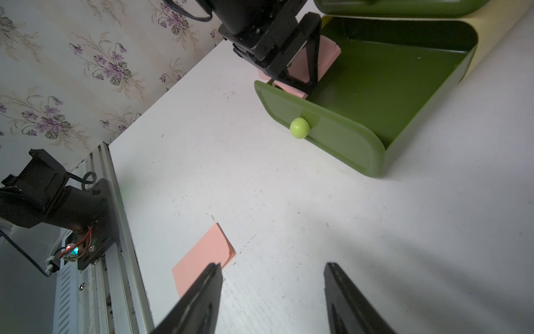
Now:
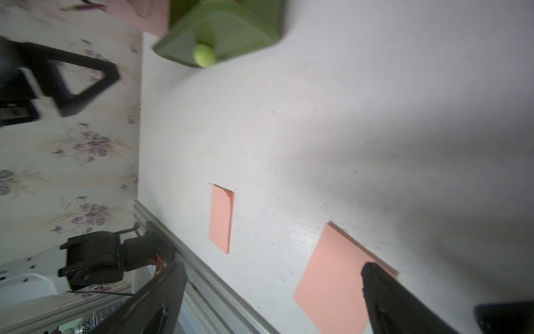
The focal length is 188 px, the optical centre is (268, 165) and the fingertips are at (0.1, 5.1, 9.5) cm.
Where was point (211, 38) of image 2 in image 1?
[313, 122]
